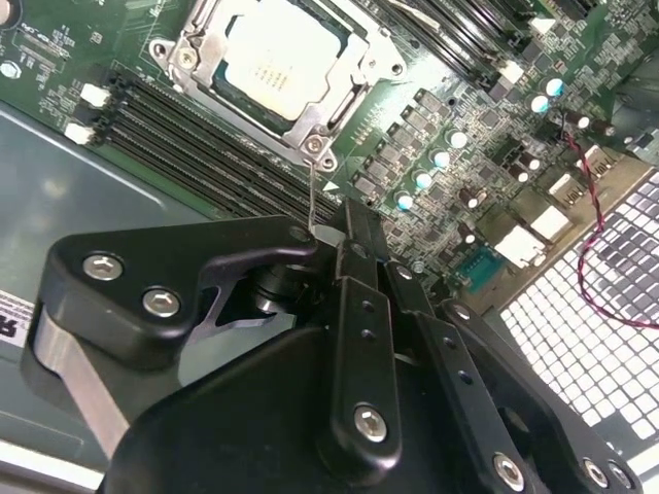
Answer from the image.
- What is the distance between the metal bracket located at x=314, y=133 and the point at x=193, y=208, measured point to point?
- approximately 3.2 in
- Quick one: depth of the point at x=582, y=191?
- approximately 8.4 in
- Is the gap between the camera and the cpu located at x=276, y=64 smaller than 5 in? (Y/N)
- N
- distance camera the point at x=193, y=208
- approximately 8.9 in
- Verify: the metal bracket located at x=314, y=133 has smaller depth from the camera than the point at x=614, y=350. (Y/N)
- N
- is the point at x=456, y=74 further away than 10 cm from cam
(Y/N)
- Y
